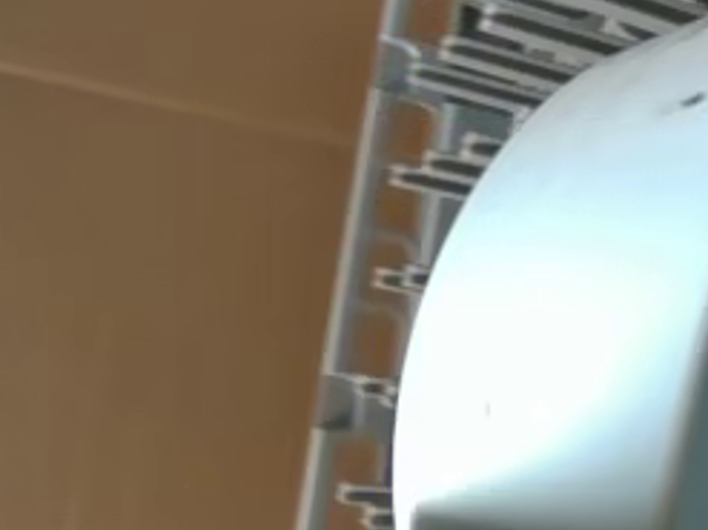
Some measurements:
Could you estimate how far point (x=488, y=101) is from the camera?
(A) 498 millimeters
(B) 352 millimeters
A
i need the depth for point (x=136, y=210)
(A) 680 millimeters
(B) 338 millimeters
A
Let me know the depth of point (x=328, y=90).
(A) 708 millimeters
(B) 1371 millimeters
A
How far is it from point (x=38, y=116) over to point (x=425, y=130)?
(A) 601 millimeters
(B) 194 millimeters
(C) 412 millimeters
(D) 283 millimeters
D
